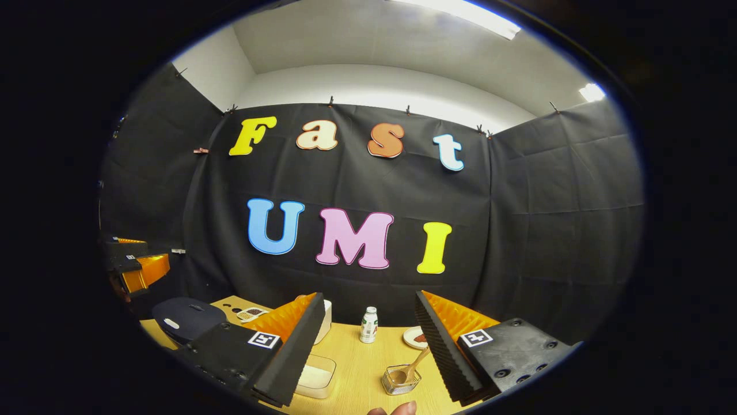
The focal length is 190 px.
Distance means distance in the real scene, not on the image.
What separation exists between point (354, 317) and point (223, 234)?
89.0 cm

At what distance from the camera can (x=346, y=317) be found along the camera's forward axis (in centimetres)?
81.8

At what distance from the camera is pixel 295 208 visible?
0.896 m

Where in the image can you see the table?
(360, 369)

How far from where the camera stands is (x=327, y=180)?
936 mm

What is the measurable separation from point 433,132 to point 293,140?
876 mm

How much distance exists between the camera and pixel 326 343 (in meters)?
0.536

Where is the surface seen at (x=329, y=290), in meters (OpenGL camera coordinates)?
(-0.197, -0.447, -0.842)

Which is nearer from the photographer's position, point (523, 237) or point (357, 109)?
point (523, 237)

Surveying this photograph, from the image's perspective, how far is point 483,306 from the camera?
0.803 m

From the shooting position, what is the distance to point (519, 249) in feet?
2.499

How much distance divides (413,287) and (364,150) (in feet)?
2.879

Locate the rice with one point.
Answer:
(314,378)

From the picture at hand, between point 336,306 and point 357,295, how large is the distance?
131 mm

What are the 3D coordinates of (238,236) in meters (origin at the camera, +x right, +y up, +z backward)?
(-0.711, -0.152, -0.826)

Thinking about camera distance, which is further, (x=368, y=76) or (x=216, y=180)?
(x=368, y=76)

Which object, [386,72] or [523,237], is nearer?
[523,237]

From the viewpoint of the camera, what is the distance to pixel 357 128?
1.013 metres

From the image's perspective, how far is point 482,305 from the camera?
810 millimetres

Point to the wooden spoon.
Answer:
[416, 363]
